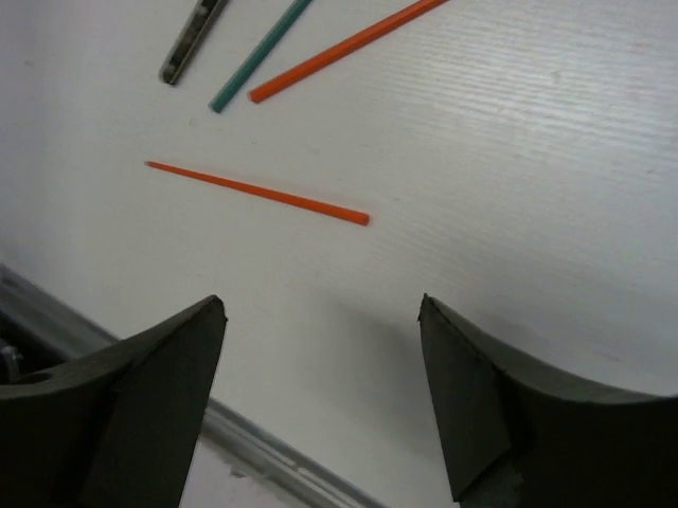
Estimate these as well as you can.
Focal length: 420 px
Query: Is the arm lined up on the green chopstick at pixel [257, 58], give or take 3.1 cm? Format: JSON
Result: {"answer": false}
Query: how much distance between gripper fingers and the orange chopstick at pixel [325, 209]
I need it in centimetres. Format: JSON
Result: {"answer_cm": 12.2}
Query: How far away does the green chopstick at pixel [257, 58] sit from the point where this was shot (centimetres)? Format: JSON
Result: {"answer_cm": 26.6}
